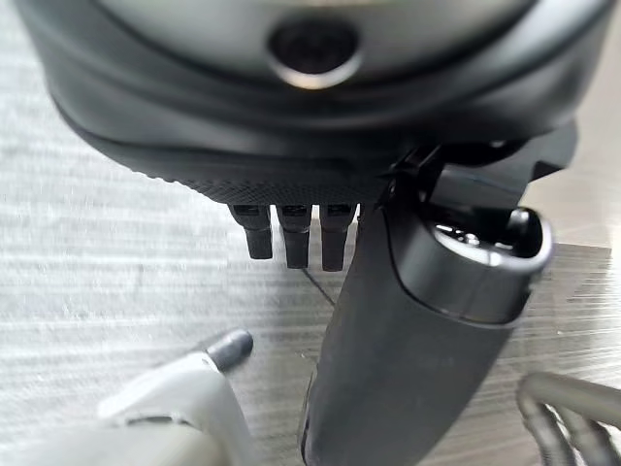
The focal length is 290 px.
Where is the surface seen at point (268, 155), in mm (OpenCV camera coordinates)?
(-11, -17, 57)

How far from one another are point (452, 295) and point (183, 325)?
60.6cm

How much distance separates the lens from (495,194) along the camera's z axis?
0.062 metres

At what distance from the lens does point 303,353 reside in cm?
62.2

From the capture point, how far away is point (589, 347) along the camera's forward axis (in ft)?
3.000

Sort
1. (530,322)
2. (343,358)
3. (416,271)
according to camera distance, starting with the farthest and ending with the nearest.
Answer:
(530,322) → (343,358) → (416,271)

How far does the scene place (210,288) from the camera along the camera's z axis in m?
0.582

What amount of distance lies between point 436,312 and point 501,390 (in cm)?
92.6

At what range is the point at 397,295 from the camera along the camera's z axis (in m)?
0.069

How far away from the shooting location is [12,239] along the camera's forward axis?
1.666 ft

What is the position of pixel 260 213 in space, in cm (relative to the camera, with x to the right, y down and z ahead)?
(-2.6, -1.3, 12.0)

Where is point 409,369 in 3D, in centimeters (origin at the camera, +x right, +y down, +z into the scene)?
(2.2, 3.2, 7.6)

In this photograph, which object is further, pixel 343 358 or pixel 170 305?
pixel 170 305

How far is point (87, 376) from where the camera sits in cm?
52.9

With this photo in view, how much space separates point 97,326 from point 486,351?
0.665 m

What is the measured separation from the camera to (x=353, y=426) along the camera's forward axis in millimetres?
91

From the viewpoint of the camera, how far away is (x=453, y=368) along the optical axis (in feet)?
0.238

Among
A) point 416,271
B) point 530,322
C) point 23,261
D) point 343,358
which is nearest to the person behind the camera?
point 416,271

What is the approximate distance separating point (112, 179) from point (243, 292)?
0.330 meters

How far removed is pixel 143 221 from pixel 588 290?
1245 mm

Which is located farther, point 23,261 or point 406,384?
point 23,261

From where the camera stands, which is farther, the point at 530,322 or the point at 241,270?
the point at 530,322

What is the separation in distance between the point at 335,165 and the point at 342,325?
0.048 m
